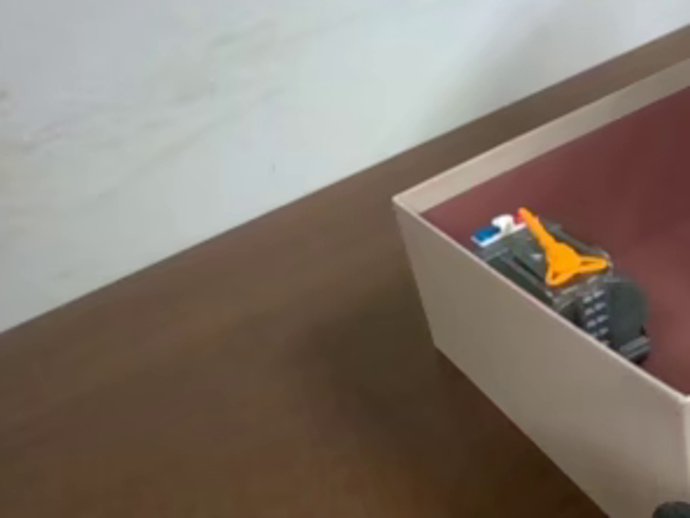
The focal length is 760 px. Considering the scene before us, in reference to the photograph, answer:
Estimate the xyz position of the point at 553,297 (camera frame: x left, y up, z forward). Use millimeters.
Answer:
(-83, -16, 311)

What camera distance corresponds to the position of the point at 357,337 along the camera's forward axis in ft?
1.471

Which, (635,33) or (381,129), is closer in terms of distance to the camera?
(381,129)

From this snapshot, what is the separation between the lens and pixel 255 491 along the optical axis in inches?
14.20

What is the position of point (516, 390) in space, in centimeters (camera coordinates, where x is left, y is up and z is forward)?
(-7.2, -5.6, 32.8)

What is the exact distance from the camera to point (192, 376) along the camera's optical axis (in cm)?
46.3

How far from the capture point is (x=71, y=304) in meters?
0.611

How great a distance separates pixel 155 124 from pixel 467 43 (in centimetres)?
27.2

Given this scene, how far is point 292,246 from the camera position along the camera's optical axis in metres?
0.577

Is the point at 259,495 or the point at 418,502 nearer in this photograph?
the point at 418,502

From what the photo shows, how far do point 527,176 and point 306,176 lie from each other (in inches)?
11.03

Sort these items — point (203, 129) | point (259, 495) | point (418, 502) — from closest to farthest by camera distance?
point (418, 502)
point (259, 495)
point (203, 129)

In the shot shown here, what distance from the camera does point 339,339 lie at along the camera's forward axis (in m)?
0.452

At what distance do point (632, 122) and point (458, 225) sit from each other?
0.106m

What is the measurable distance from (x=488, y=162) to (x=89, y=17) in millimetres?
326

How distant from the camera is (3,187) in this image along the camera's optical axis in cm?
56.3

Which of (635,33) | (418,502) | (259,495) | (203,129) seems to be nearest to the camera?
(418,502)

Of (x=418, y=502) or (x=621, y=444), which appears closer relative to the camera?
(x=621, y=444)

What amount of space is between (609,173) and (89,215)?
1.276 ft

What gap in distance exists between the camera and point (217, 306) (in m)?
0.530

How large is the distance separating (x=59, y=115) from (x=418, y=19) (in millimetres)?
297

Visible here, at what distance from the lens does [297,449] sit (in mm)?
377

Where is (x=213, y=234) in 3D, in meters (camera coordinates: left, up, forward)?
(0.113, 0.021, 0.638)
